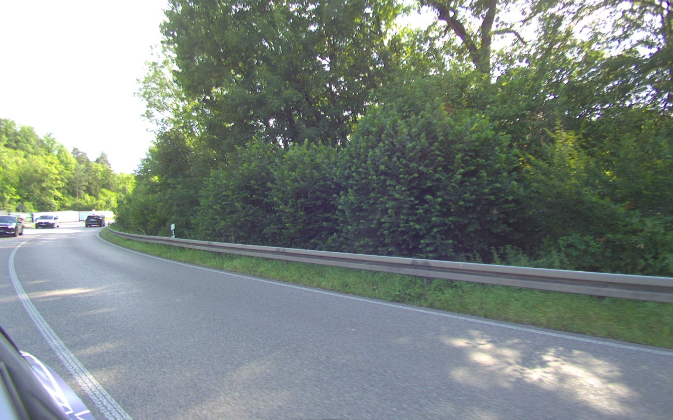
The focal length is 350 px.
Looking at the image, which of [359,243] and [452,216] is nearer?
[452,216]

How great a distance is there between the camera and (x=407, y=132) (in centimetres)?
831

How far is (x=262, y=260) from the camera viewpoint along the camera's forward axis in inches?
393

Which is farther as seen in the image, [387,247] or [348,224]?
[348,224]

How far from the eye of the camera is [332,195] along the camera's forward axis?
1086 cm

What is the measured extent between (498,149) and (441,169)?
1.38 m

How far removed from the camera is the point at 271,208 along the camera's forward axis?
1322 centimetres

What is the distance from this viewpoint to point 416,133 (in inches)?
344

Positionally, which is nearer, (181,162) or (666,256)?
(666,256)

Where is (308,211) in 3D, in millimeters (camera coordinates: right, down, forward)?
(-719, 78, 11074)

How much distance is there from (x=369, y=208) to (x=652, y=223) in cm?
608

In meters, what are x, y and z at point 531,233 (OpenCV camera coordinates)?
(4.98, 0.60, 8.68)

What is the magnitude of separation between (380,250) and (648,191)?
18.2ft

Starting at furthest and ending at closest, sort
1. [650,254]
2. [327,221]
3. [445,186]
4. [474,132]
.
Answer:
[327,221], [474,132], [445,186], [650,254]

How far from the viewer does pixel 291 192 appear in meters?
10.8

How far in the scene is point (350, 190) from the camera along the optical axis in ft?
29.2

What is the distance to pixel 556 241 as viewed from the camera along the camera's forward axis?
25.3ft

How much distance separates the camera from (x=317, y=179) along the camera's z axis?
10771mm

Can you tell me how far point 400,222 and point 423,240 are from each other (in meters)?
0.86

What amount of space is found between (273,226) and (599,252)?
9.09m

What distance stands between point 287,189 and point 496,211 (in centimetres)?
672

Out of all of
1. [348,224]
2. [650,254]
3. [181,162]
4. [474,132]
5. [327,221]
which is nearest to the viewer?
[650,254]

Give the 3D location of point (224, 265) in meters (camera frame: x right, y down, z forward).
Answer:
(-3.37, 1.73, 11.05)
